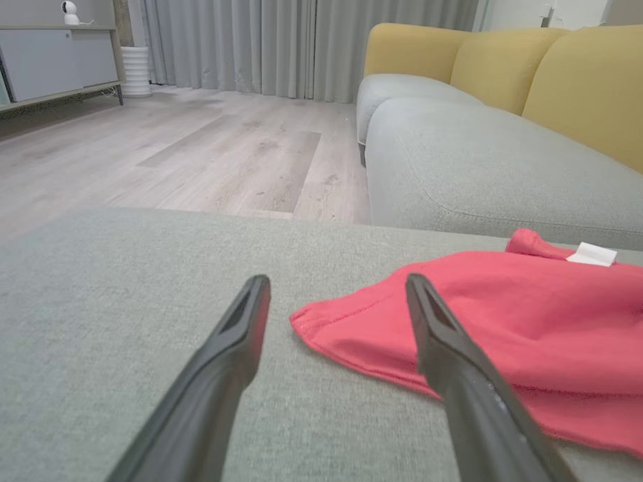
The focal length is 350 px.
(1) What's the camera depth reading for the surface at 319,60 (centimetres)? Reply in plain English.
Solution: The surface at 319,60 lies at roughly 321 centimeters from the camera.
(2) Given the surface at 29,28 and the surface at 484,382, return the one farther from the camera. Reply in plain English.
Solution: Of the surface at 29,28 and the surface at 484,382, the more remote from the camera is the surface at 29,28.
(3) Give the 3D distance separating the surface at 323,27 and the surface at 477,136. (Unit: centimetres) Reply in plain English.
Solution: The 3D distance between the surface at 323,27 and the surface at 477,136 comes to 285 centimeters.
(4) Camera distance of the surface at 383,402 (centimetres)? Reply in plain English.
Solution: The surface at 383,402 has a depth from the camera of 16 centimeters.
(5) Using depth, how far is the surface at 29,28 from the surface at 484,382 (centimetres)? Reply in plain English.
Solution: The Euclidean distance from the surface at 29,28 to the surface at 484,382 measures 240 centimeters.
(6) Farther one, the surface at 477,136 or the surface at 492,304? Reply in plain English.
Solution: Of the surface at 477,136 and the surface at 492,304, the one sitting further away is the surface at 477,136.
